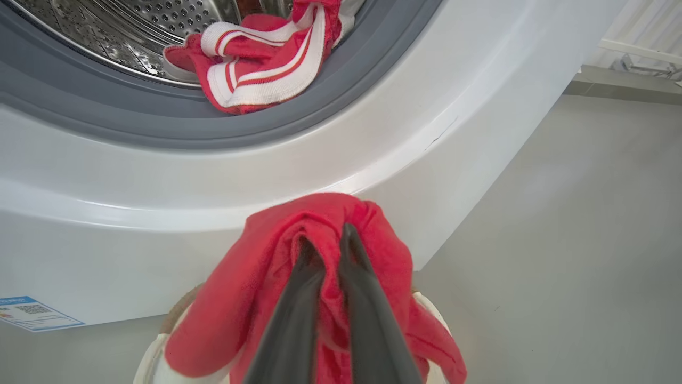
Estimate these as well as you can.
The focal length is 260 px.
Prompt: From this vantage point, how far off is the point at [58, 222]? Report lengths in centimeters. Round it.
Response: 19

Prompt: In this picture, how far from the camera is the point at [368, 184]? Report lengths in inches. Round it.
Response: 10

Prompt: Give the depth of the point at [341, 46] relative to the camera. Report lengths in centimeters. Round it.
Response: 17

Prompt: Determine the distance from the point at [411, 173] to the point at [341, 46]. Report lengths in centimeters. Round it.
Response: 13

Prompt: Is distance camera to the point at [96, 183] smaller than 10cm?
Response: No

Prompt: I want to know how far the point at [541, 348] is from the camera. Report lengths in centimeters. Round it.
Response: 45

